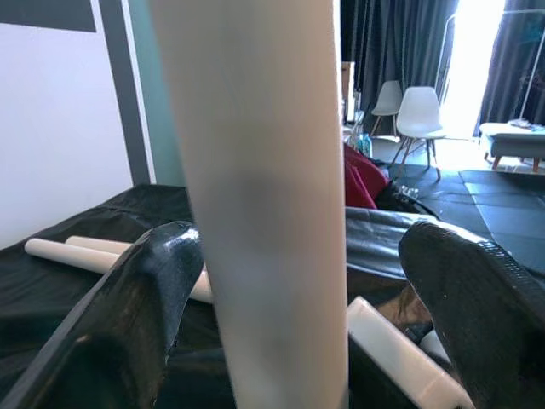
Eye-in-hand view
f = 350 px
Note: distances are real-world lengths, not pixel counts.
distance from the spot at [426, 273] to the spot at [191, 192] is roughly 6.1 centimeters
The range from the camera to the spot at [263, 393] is 9.1 centimeters.
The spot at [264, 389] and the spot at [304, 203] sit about 5.5 centimeters from each other.
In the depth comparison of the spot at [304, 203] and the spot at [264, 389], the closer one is the spot at [304, 203].
